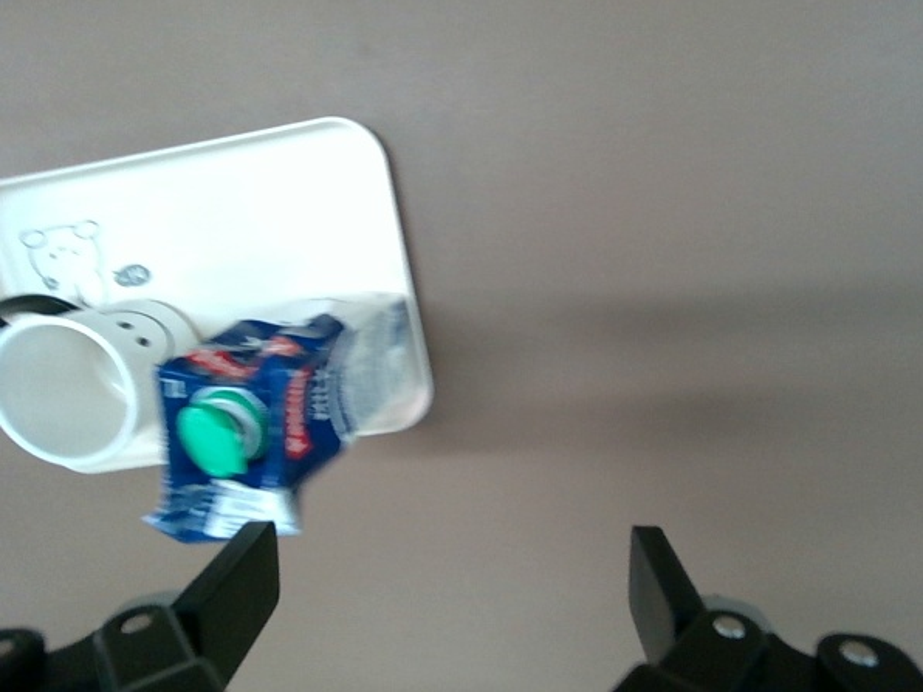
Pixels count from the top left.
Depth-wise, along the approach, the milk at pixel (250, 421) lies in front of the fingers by 81 mm.
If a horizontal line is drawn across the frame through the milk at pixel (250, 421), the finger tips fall below it.
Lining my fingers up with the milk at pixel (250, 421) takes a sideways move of 90 mm left.
